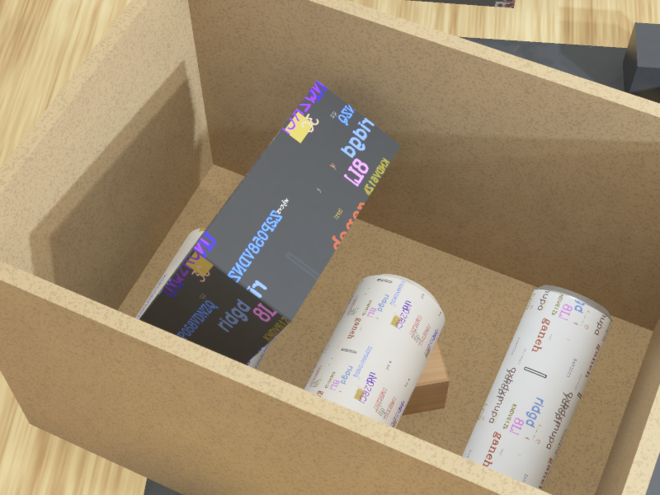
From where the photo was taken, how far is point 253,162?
87.9 cm

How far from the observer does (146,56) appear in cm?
73.0

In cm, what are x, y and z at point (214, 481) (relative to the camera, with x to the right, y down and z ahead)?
(-7.2, 14.5, 70.8)

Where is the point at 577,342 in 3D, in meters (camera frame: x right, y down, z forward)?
(0.152, 0.058, 0.698)

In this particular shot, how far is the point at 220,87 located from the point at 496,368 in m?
0.281

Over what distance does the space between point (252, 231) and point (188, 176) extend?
23.6 centimetres

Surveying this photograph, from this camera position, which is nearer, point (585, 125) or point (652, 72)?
point (585, 125)

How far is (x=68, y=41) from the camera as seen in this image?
98.6 cm

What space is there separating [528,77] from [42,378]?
13.56 inches

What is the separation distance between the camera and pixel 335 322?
828 mm

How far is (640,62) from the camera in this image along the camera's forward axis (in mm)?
903

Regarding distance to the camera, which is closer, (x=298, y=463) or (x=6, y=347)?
(x=298, y=463)

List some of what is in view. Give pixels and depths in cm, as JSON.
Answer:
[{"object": "box", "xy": [275, 230], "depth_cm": 65.4}, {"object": "can", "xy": [539, 385], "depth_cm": 69.3}]

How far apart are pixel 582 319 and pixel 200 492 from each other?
0.267 m

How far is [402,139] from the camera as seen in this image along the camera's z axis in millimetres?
774

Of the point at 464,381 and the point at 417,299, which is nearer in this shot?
the point at 417,299

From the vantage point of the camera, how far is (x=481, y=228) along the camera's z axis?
0.816 metres

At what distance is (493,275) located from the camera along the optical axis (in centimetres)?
84.9
